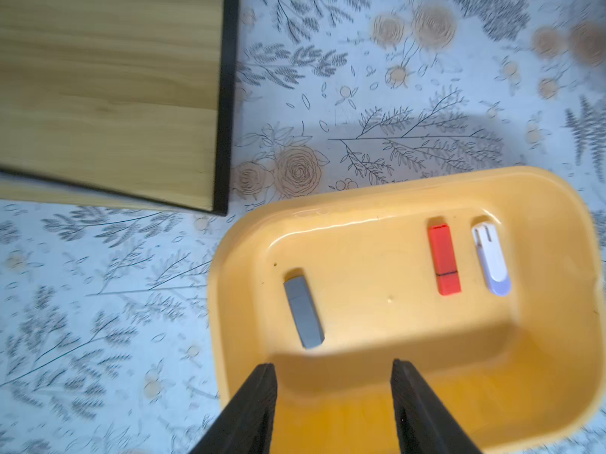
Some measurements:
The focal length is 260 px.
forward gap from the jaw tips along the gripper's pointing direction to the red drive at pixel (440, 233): 12 centimetres
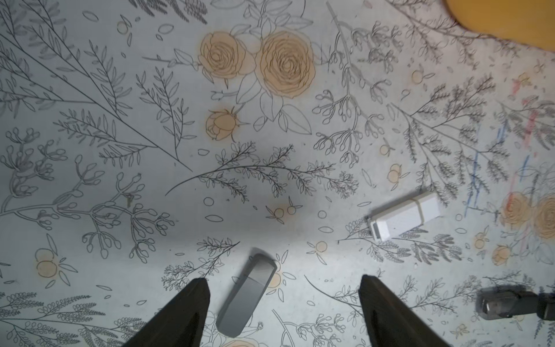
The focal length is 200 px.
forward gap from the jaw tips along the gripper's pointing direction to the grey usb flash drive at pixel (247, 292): 2 centimetres
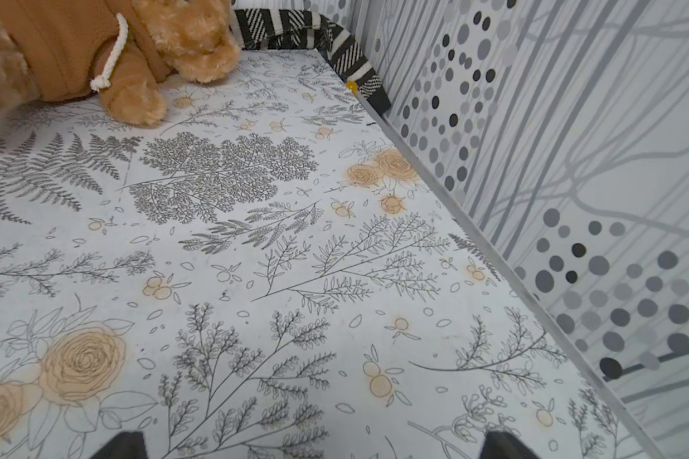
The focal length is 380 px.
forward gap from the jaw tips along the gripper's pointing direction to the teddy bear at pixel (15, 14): 25 centimetres
